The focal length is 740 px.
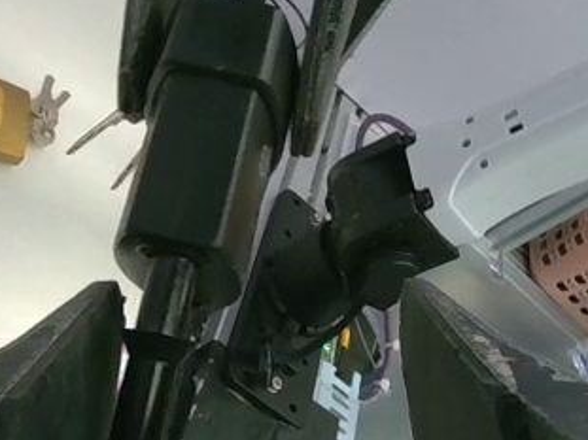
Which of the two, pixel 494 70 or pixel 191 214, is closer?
pixel 191 214

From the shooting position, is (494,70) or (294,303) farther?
(494,70)

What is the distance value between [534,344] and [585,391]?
2.443ft

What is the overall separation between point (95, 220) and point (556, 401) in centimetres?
40.5

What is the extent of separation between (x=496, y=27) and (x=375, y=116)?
0.489 feet

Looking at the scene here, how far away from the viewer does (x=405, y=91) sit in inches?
30.48

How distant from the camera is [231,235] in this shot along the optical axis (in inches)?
4.84

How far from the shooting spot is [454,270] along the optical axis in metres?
0.75

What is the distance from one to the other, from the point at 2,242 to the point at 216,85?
315mm

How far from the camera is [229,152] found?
125mm

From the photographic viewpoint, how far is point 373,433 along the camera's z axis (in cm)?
54.2

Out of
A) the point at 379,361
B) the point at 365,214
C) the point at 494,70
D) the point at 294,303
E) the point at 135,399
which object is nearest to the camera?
the point at 135,399

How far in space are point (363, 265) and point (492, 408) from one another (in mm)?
366

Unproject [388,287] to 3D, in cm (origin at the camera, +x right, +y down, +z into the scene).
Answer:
(5.8, 4.2, 45.9)

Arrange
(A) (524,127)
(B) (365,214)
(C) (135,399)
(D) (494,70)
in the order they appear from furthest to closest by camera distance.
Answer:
(D) (494,70), (B) (365,214), (A) (524,127), (C) (135,399)

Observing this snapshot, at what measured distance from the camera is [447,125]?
1.480 ft

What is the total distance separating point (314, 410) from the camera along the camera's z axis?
1.656ft

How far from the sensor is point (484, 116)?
438 mm

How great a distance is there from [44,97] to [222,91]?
0.38 meters

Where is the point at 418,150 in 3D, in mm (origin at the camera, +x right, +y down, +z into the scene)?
(76, -43, 450)

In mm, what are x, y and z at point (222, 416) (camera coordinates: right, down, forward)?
(-44, 119, 450)

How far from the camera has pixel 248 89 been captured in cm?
13.0

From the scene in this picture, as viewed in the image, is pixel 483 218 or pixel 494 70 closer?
pixel 483 218
